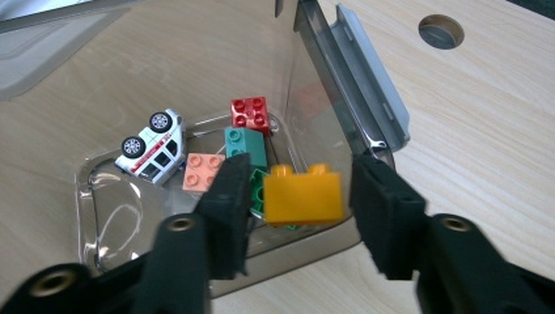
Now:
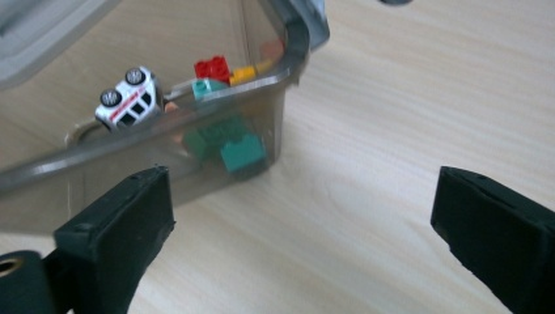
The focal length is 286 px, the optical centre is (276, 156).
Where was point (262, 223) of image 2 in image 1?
[289, 293]
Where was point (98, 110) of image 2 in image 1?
[119, 159]
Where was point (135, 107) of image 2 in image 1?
[159, 157]
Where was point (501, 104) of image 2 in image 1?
[541, 182]
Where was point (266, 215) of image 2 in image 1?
[293, 285]
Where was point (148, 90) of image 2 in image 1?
[174, 138]
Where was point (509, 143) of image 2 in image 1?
[545, 228]
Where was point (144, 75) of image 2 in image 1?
[171, 120]
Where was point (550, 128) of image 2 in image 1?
out of view
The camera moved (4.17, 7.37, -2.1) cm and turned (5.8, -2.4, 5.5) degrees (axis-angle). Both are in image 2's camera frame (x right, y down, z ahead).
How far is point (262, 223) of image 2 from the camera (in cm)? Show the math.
Match in image 1: (289, 293)
Lens distortion: small
With the camera's turn undone = (289, 293) rotated by (-5.8, 2.4, -5.5) degrees = (317, 328)
Shift in y = 328 - 223 = 105 px
Pixels from centre = 328 - 156 = 172 px
Depth = (focal length * move down - pixels from centre * move ahead) / shift = (286 * 7.37 - 172 * (-2.1)) / 105 = (2107.82 - (-361.2)) / 105 = 2469.02 / 105 = 23.5 cm
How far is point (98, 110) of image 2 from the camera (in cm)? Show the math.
Match in image 1: (119, 159)
Lens distortion: small
With the camera's turn undone = (119, 159) rotated by (-5.8, 2.4, -5.5) degrees = (135, 202)
Shift in y = 202 - 110 = 92 px
Pixels from centre = 202 - 156 = 46 px
Depth = (focal length * move down - pixels from centre * move ahead) / shift = (286 * 7.37 - 46 * (-2.1)) / 92 = (2107.82 - (-96.6)) / 92 = 2204.42 / 92 = 24.0 cm
